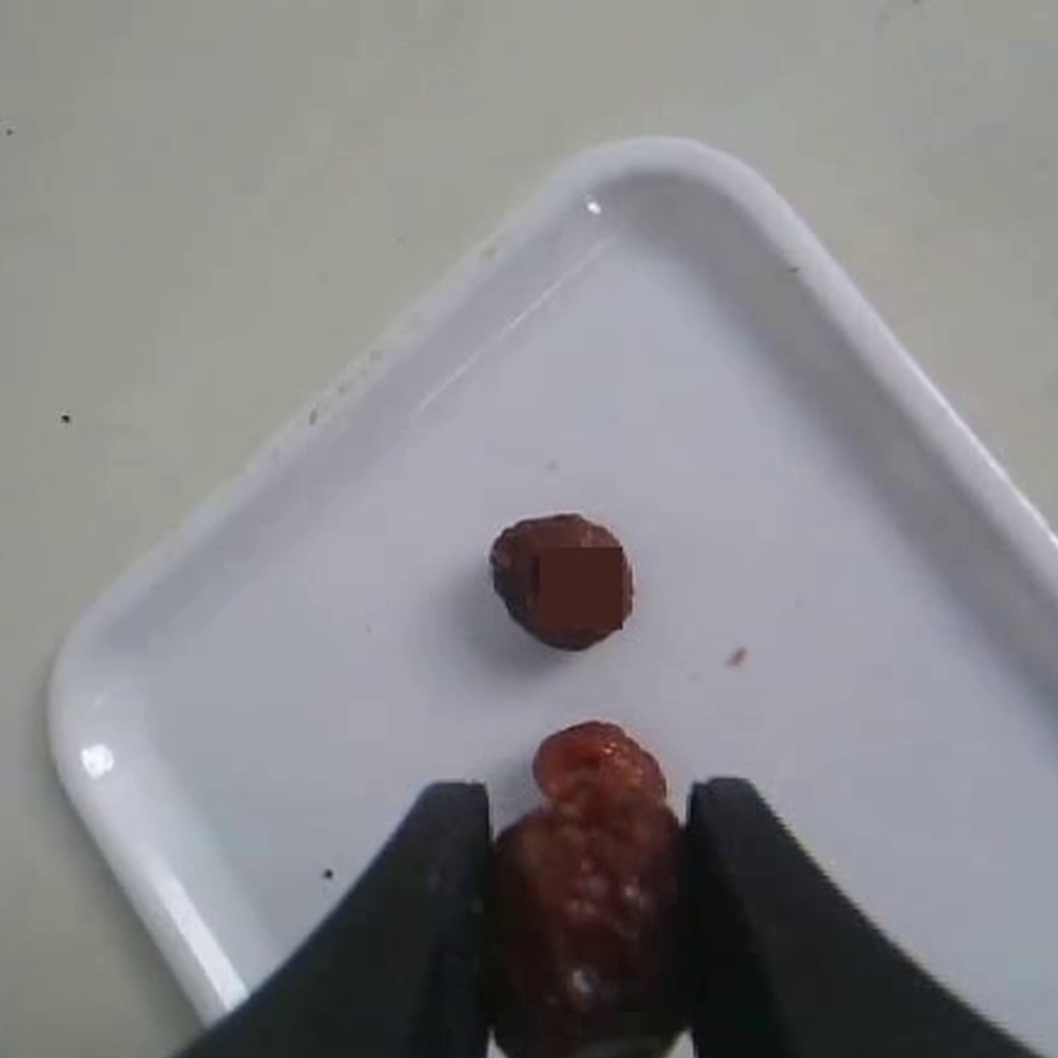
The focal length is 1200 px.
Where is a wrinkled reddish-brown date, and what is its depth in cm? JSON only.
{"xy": [589, 901], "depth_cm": 10.2}
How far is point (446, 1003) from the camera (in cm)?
8.8
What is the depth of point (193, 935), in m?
0.261
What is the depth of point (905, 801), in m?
0.213
